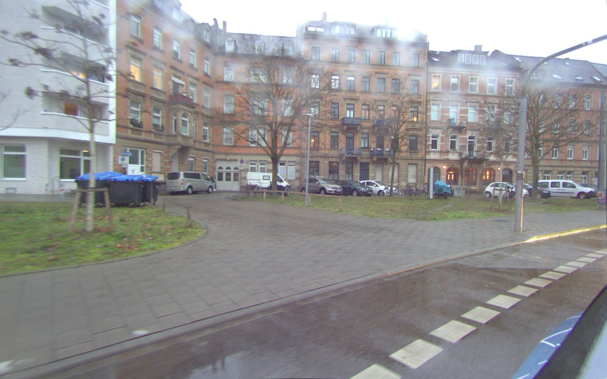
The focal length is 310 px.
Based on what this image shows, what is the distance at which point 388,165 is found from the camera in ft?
130

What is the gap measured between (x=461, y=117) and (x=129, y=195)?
131 feet

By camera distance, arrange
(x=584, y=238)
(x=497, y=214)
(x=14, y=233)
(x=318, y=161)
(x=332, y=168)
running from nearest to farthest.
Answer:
(x=14, y=233) → (x=584, y=238) → (x=497, y=214) → (x=318, y=161) → (x=332, y=168)

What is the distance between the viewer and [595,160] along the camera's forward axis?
4284 cm

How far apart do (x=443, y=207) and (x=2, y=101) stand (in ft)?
94.2

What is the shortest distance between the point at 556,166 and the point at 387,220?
4421 centimetres

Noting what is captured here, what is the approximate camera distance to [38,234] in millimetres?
7257

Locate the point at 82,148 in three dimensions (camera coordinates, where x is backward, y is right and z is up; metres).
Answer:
(-24.03, -16.64, 2.74)

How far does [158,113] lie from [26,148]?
1040cm

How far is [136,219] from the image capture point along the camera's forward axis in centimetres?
1018

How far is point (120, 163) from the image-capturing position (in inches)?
944

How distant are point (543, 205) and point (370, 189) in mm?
11264

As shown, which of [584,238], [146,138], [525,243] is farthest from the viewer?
[146,138]

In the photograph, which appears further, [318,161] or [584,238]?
[318,161]

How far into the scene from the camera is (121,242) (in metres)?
6.53

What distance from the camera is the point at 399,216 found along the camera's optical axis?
1234 cm

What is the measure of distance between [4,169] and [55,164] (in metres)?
3.17

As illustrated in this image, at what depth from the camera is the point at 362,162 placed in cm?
3940

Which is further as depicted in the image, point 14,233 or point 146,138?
point 146,138

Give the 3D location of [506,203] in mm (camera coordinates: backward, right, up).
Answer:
(-20396, 13470, -1127)

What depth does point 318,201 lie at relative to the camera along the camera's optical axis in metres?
19.1

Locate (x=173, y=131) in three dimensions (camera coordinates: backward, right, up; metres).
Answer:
(-30.45, -12.21, 5.04)

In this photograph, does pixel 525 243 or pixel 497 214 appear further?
pixel 497 214
